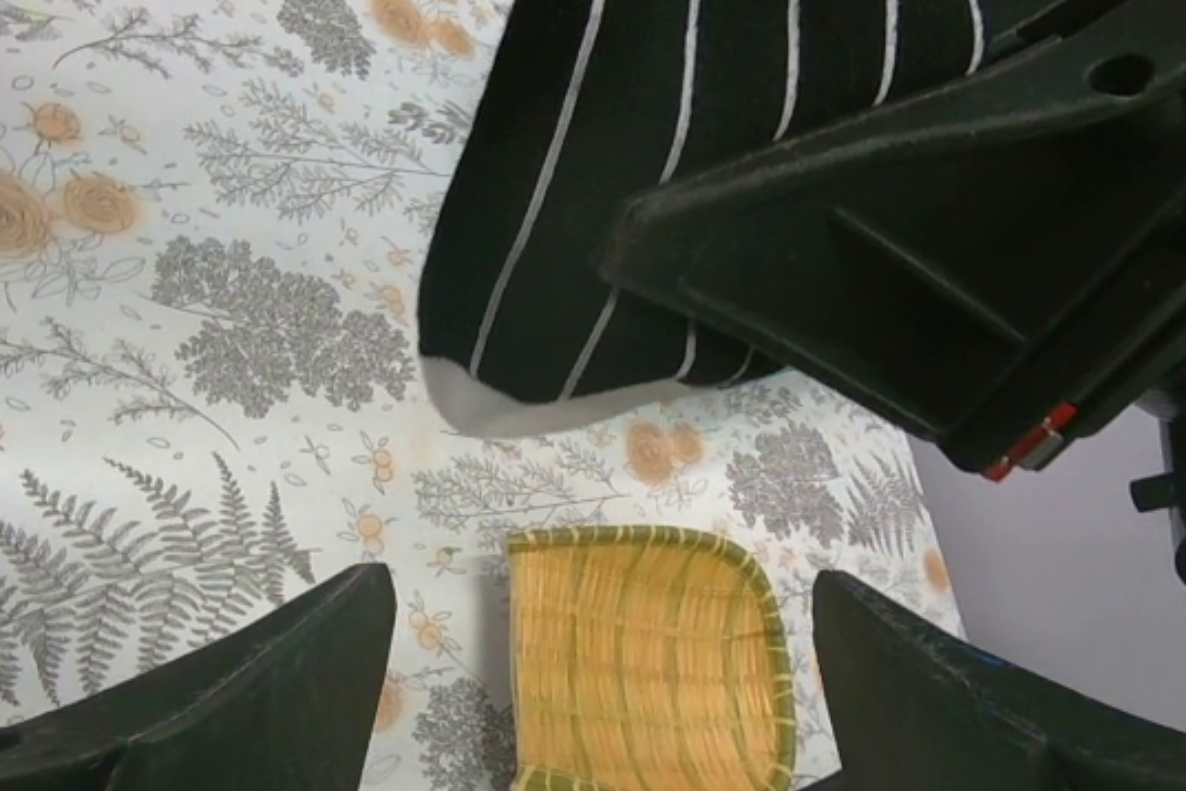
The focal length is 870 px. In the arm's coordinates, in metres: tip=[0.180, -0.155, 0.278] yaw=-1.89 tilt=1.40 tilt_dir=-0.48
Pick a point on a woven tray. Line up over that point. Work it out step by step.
Woven tray: at (652, 670)
Where the gripper would land: (125, 758)
Offset right in the picture: about 0.266 m
Offset up in the picture: about 0.078 m
Picture right, in the arm's axes = (cos(yaw), sin(yaw)) = (cos(-1.89), sin(-1.89)) = (-0.314, -0.949)
Picture up, in the arm's axes = (-sin(yaw), cos(yaw)) = (0.949, -0.314)
Move = offset right * picture right + offset up * picture up = 0.266 * (-0.314, -0.949) + 0.078 * (0.949, -0.314) = (-0.010, -0.277) m
Target = tip + move = (0.180, -0.155) + (-0.010, -0.277) = (0.170, -0.432) m
Length of the move = sqrt((-0.010)^2 + (-0.277)^2) = 0.277 m
Lined up to begin with (within 0.02 m)? 0.277 >= 0.02, so no
